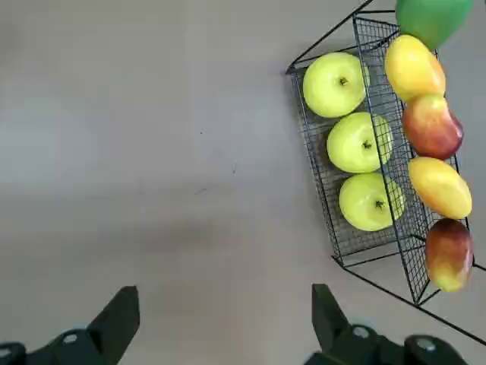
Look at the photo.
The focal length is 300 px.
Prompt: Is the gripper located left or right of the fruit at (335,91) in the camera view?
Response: Left.

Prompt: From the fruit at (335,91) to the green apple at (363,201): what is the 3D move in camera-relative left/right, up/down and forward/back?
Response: 6.0 cm to the right, 18.5 cm down and 3.2 cm forward.

